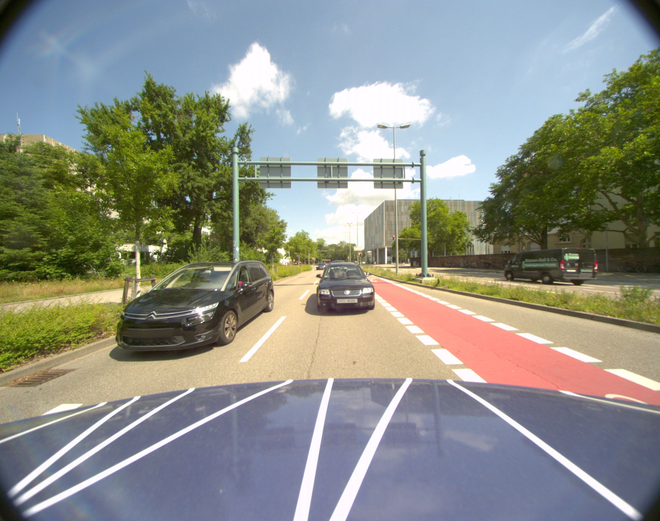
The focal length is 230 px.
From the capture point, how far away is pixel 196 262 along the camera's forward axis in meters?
20.0

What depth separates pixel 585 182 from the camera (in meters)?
17.8

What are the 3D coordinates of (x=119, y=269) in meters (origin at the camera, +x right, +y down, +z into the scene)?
(-12.83, 0.35, 14.00)

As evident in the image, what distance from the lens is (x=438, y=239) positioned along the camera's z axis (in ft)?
180

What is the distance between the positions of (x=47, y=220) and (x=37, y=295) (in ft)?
21.6

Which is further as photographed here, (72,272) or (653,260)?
(653,260)

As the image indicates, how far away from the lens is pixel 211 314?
402 cm

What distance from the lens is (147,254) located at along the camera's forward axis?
28335 millimetres

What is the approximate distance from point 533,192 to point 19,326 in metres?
33.9

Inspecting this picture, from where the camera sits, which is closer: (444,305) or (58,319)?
(58,319)

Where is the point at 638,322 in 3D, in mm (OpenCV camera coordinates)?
(6240, 1198, 4703)

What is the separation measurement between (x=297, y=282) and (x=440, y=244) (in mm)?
55438

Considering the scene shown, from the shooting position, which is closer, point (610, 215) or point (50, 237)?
point (50, 237)

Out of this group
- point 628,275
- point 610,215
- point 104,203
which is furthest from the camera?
point 610,215

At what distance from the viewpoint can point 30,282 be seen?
38.8 ft

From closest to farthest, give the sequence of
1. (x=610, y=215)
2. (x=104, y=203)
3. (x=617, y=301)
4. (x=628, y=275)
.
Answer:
(x=104, y=203)
(x=617, y=301)
(x=628, y=275)
(x=610, y=215)

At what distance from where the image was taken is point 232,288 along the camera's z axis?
18.6 feet

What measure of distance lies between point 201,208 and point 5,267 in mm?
11978

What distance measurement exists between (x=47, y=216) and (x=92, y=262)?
3572mm

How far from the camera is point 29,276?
37.9 ft

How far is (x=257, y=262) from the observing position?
34758 millimetres

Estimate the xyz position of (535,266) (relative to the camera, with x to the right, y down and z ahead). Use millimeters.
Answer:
(13349, 201, 15146)

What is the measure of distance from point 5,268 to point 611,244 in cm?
5263
